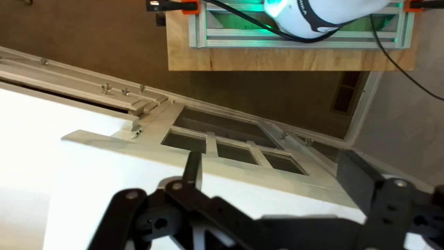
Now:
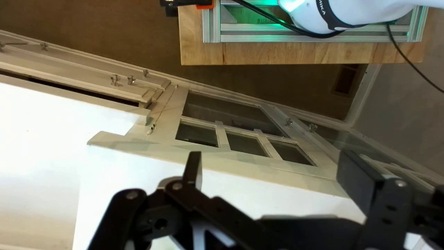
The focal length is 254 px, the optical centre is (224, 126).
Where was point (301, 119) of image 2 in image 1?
[298, 136]
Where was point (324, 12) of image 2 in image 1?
[305, 12]
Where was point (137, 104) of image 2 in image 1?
[126, 112]
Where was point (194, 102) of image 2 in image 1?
[189, 116]
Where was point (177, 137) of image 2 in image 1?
[162, 143]
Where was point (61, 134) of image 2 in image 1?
[45, 139]
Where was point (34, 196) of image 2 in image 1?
[14, 205]
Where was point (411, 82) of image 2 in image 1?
[408, 98]
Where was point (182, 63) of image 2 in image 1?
[170, 68]
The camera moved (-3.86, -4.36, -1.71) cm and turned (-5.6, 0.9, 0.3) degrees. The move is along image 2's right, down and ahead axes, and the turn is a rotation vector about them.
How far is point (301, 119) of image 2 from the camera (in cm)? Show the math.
Match in image 1: (298, 136)
Lens distortion: small
Corrected for the turn = (298, 136) rotated by (5.6, -0.9, -0.3) degrees = (294, 111)
Disparity in y = 111 − 119 = -8 px, too small to triangulate
Depth by eye ≈ 138.9 cm
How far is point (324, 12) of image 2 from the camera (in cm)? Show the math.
Match in image 1: (305, 12)
Lens distortion: small
Corrected for the turn = (305, 12) rotated by (5.6, -0.9, -0.3) degrees = (304, -19)
Disparity in y = -19 − 12 = -31 px
Pixels from centre = -19 − 126 = -145 px
Depth = (focal length × move down − pixels from centre × move ahead) / disparity = (254 × (-4.36) − (-145) × (-1.71)) / (-31) = (-1107.44 − 247.95) / (-31) = -1355.39 / (-31) = 43.7 cm
